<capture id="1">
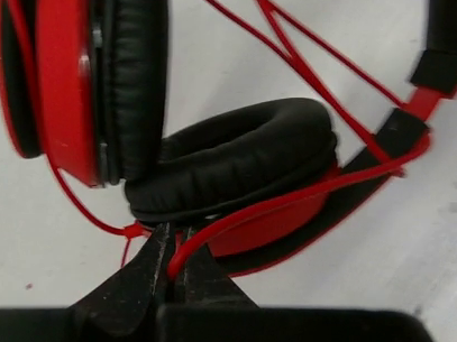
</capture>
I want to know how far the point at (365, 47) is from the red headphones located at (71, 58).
It comes to 23.8 cm.

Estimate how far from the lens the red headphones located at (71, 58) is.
Looks like 13.1 cm.

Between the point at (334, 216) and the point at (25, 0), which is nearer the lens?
That's the point at (25, 0).

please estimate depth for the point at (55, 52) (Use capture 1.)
Maybe 13.4 cm.

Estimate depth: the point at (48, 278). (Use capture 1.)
It's about 37.3 cm away.

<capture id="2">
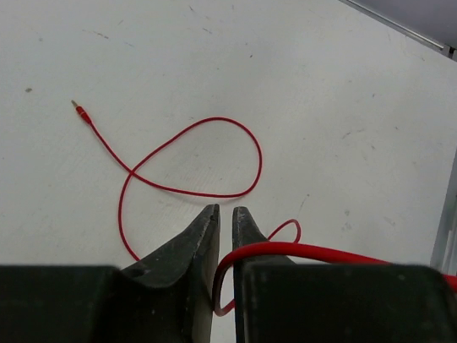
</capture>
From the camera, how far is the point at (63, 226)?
Its depth is about 31.6 cm.

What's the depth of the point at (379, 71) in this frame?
Estimated at 46.8 cm.

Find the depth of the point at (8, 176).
Estimated at 32.8 cm.

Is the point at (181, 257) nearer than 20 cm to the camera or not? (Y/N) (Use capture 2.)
Y

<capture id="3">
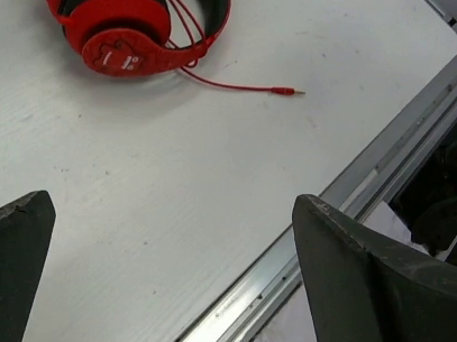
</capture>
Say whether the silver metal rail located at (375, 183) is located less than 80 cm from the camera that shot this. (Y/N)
Y

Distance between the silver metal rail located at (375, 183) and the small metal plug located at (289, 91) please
They're about 13.1 cm apart.

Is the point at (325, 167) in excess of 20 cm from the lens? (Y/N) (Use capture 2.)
Y

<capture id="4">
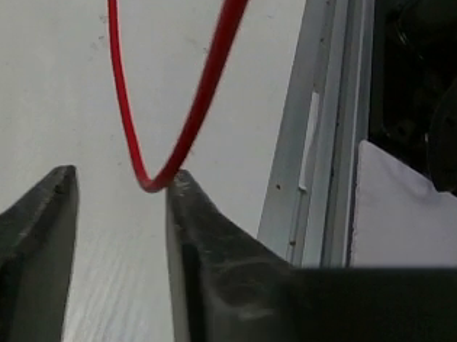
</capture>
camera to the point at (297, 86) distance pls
About 33.8 cm.

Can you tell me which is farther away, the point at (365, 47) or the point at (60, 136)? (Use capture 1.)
The point at (365, 47), I'd say.

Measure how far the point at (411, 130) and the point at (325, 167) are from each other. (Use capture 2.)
Roughly 14.5 cm in a straight line.

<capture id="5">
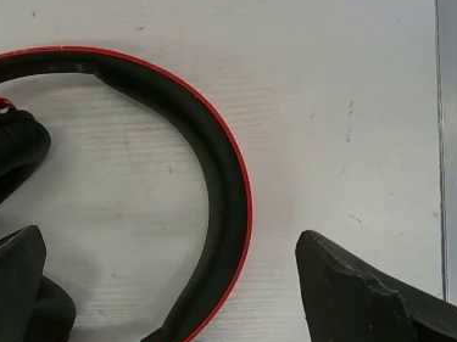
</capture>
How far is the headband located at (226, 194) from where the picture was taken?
It's about 25.7 cm away.

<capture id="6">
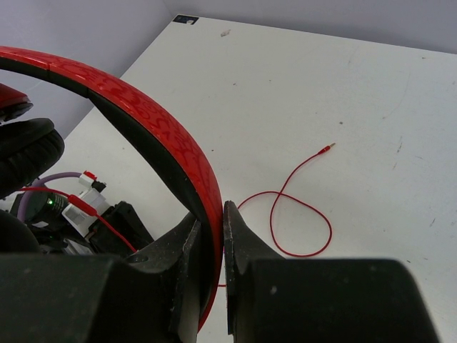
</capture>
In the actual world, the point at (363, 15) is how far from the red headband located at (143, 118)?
Best guess: 64.5 cm.

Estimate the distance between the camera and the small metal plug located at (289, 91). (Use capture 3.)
46.4 cm from the camera.

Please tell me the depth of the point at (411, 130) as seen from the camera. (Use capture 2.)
The camera is 43.2 cm from the point at (411, 130).

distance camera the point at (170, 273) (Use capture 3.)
Maybe 34.8 cm.

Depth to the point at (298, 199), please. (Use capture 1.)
I'd say 15.1 cm.

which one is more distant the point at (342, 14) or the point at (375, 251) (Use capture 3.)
The point at (342, 14) is further.

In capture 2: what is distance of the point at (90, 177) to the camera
34.0 cm or so.

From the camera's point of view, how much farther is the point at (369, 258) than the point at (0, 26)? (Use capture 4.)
It's 5.2 cm farther away.

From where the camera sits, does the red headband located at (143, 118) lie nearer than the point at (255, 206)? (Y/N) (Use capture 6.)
Y

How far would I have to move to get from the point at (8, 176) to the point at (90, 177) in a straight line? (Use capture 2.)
Roughly 7.7 cm.

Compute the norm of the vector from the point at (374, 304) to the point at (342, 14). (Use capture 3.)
About 52.2 cm.

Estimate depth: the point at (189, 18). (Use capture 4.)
Its depth is about 30.7 cm.

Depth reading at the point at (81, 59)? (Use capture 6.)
82.9 cm from the camera.

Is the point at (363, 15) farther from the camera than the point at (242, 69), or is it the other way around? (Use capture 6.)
The point at (242, 69), by depth.

